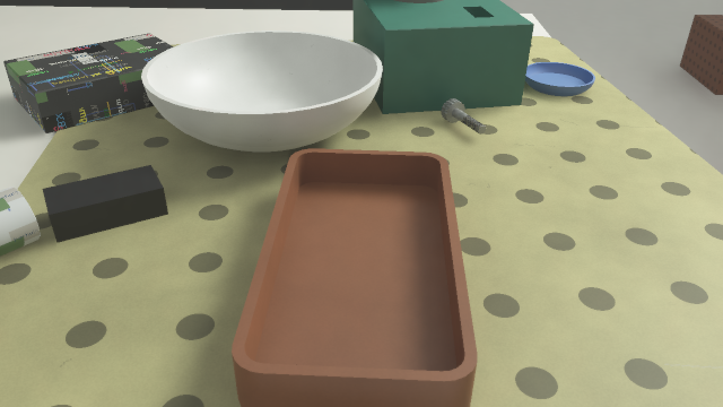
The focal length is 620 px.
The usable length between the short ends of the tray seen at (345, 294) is 14.2 cm.
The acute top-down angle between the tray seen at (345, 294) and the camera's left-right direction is 87°.
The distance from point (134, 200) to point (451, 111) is 19.8 cm.
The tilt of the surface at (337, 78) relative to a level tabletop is 49°.
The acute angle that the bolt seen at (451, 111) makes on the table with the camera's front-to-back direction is 27°.
